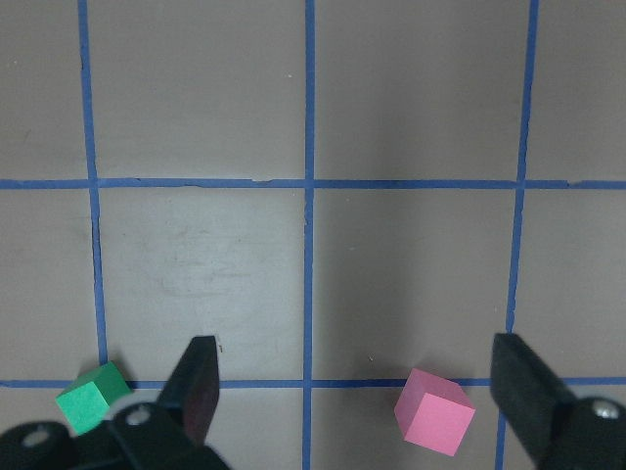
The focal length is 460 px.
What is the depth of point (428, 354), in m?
0.542
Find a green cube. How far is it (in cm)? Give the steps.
Pixel: (93, 397)
Edge pixels: (80, 376), (105, 414)
Size in the image = √((105 - 80)² + (414 - 376)²) = 45 px
Actual size ≈ 5.1 cm
Distance from the camera = focal length · actual size / size in the image = 460 · 5.1 / 45 = 52.1 cm
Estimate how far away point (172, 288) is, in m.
0.521
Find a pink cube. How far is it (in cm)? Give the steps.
Pixel: (434, 410)
Edge pixels: (397, 399), (469, 426)
Size in the image = √((469 - 397)² + (426 - 399)²) = 77 px
Actual size ≈ 8.4 cm
Distance from the camera = focal length · actual size / size in the image = 460 · 8.4 / 77 = 50.2 cm
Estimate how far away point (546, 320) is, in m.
0.540
